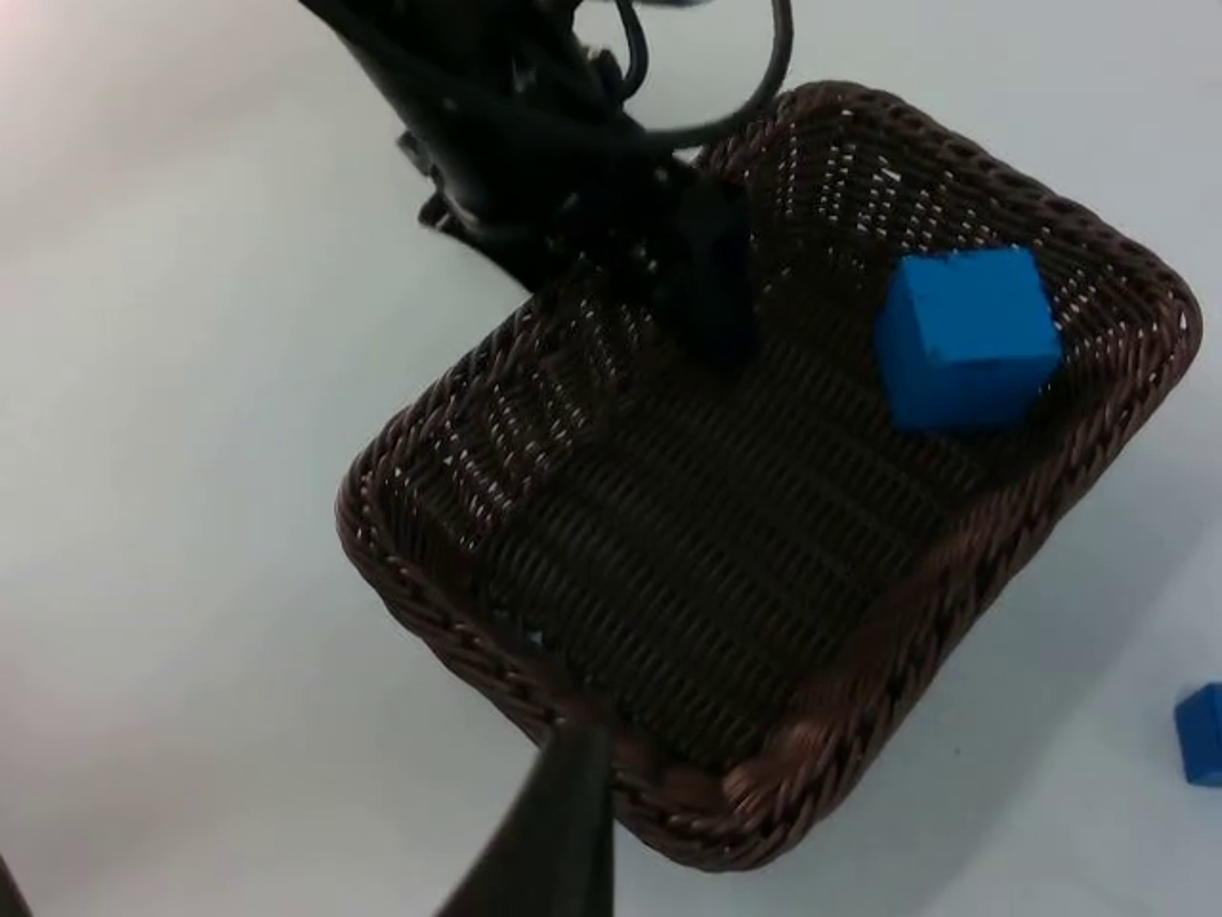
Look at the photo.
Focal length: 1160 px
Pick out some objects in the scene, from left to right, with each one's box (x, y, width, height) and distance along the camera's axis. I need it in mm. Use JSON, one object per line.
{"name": "brown wicker basket", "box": [338, 84, 863, 787], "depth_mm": 440}
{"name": "blue cube", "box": [876, 248, 186, 184], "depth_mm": 425}
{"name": "blue cube", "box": [1174, 684, 48, 103], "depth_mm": 412}

